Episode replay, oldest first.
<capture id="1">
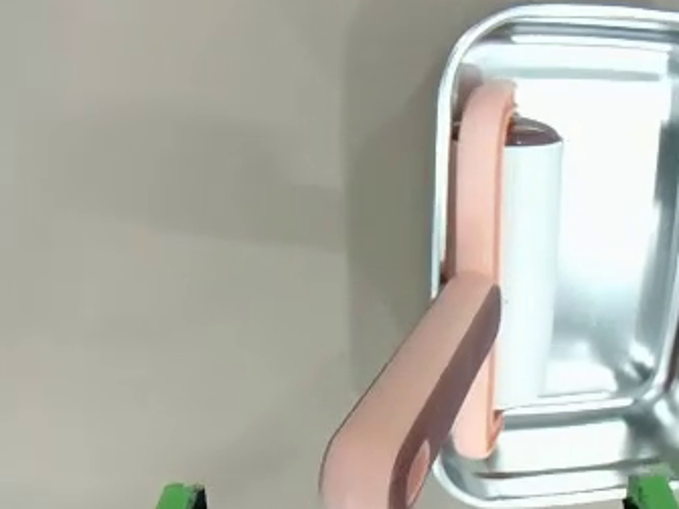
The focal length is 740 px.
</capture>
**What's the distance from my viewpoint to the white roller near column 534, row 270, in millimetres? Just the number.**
247

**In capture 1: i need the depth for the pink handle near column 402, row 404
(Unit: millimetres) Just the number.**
159

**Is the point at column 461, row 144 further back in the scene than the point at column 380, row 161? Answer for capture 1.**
No.

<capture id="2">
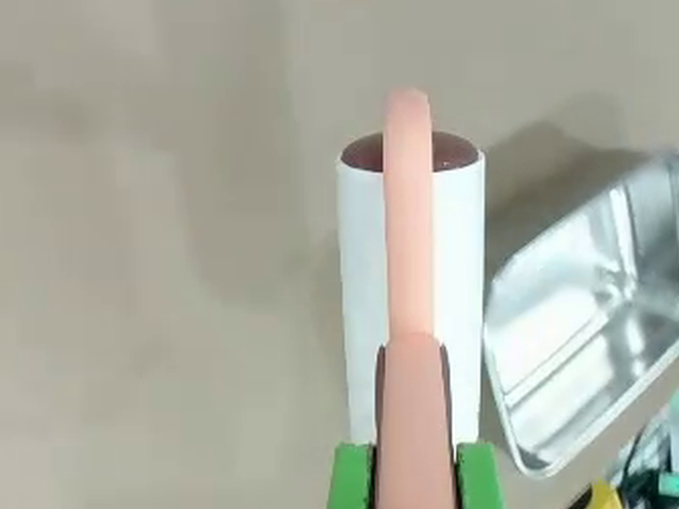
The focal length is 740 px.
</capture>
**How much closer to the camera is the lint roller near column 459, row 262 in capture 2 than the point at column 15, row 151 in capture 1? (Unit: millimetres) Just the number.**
82

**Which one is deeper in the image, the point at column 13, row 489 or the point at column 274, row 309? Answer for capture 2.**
point at column 274, row 309

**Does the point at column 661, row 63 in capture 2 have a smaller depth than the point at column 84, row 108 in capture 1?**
No.

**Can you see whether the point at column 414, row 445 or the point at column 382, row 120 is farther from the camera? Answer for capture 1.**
point at column 382, row 120

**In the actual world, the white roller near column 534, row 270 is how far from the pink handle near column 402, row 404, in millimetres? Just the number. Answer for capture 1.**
106

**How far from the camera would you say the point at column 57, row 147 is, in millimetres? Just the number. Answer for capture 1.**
275

